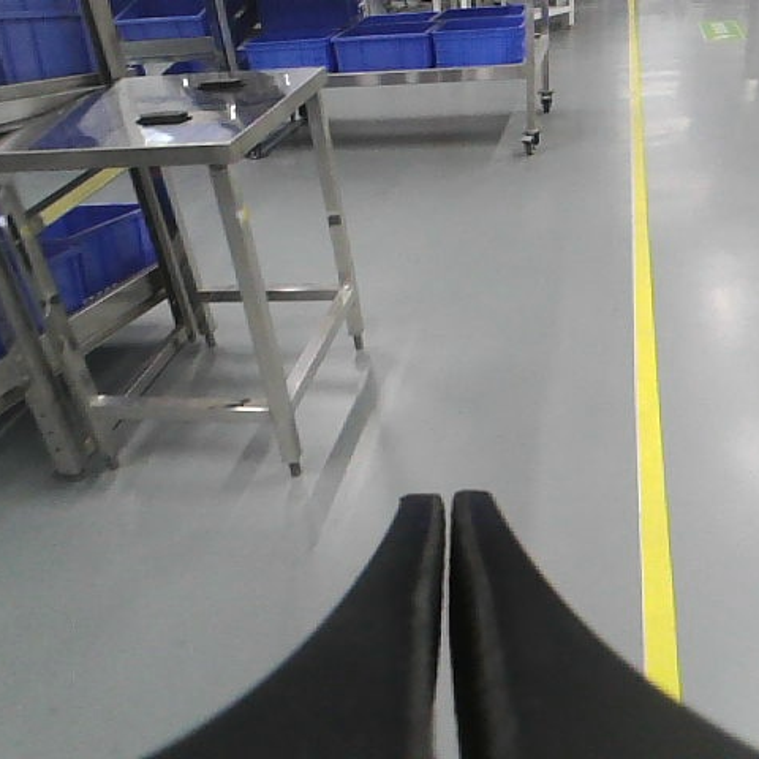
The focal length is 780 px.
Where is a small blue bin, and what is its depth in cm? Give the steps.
Location: (385, 46)
Edge pixels: (336, 49), (430, 45)
Apparent size = √((430 − 336)² + (49 − 45)²) = 94 px
Physical size ≈ 45.3 cm
Distance from the camera = focal length × physical size ÷ apparent size = 780 × 45.3 ÷ 94 = 375.9 cm
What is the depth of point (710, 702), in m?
1.22
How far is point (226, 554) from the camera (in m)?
1.58
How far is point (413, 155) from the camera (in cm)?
377.0
